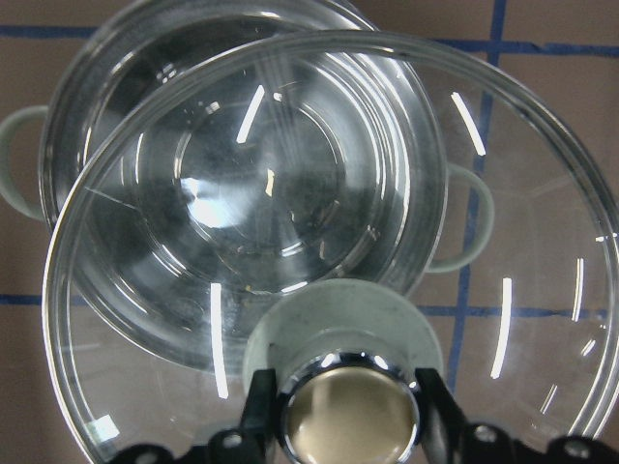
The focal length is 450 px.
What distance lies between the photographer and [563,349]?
17.36 inches

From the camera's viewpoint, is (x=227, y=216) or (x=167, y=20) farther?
(x=227, y=216)

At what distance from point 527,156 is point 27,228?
45.7cm

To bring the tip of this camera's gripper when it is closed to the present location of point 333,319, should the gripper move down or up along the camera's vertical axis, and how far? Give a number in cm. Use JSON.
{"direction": "up", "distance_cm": 2.8}

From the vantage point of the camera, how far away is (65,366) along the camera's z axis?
18.9cm

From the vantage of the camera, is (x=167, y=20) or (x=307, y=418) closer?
(x=307, y=418)

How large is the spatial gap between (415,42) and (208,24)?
0.461 ft

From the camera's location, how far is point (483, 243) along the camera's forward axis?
300 millimetres

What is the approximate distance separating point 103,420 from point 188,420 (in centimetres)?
20.1

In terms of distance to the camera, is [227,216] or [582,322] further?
[582,322]

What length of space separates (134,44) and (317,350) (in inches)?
8.34

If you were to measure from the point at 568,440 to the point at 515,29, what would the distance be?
1.190ft

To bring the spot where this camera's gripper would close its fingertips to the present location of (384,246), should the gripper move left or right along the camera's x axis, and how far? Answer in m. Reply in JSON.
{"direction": "right", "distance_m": 0.039}

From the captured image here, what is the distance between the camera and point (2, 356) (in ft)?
1.452

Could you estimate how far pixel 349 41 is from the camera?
17.7cm

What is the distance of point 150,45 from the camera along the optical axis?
0.260 meters

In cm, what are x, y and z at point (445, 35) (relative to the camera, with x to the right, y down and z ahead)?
(11.2, -16.4, 37.5)

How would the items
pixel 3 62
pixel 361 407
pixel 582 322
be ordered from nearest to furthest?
pixel 361 407, pixel 3 62, pixel 582 322

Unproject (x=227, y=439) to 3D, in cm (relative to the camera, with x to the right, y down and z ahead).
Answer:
(-2.0, 5.1, 11.0)

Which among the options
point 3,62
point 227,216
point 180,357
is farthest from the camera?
point 3,62

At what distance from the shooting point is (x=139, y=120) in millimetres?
175

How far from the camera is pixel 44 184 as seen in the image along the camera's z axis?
0.875ft

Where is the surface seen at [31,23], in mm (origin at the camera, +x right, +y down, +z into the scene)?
(-232, -173, 370)

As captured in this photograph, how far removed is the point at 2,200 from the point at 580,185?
1.472 ft

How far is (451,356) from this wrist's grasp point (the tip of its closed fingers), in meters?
0.315

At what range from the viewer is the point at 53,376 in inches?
7.38

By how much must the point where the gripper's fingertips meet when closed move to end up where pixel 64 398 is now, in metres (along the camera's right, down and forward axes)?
(-0.116, 0.013, 0.029)
